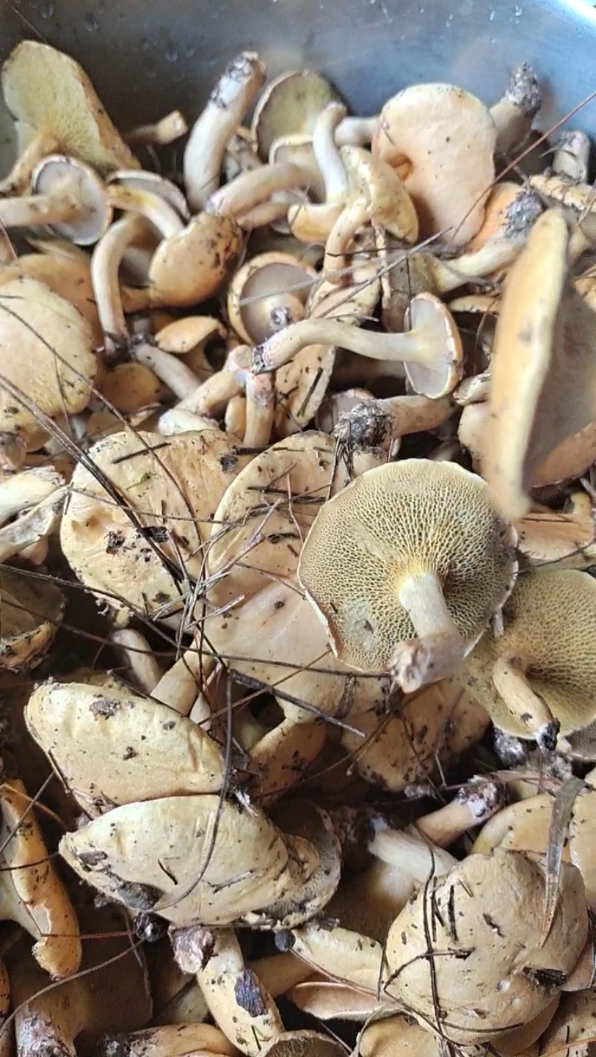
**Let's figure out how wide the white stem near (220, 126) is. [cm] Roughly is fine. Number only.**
1

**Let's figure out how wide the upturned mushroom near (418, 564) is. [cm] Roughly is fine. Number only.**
6

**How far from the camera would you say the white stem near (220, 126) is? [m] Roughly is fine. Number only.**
0.39

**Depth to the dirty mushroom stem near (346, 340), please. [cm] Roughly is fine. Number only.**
34

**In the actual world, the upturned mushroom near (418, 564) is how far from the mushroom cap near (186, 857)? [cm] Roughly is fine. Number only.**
9

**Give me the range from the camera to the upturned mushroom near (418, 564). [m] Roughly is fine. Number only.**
0.30

